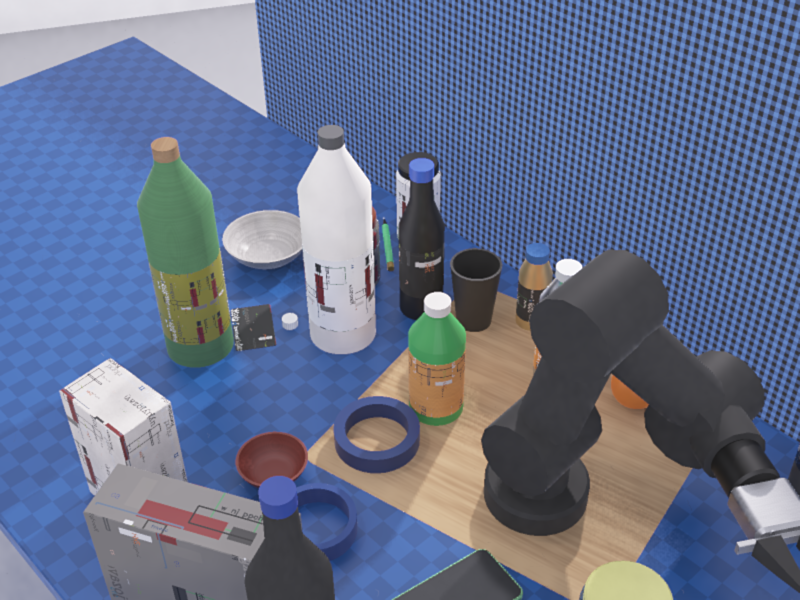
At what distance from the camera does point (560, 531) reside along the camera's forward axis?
1.182m

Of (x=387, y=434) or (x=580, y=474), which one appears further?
(x=387, y=434)

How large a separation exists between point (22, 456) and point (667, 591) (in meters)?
0.757

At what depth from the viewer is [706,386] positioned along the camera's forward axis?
1.093 m

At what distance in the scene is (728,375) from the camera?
44.81 inches

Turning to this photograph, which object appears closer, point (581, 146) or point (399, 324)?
point (399, 324)

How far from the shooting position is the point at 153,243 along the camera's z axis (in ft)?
4.173

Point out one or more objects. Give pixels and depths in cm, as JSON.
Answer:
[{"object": "bowl", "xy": [264, 239], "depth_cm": 159.3}]

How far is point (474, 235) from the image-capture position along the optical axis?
2086 millimetres

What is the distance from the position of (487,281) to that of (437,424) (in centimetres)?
19.7

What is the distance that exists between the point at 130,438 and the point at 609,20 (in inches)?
37.39

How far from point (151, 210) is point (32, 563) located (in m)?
0.413

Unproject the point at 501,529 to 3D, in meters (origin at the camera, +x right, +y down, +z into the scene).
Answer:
(0.112, 0.254, 1.192)

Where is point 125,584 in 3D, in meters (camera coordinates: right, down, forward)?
(-0.278, 0.288, 1.091)

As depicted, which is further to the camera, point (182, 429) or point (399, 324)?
point (399, 324)

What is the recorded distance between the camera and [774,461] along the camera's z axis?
1263 mm

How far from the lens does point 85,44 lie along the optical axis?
11.061ft

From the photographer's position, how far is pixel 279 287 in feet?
4.971
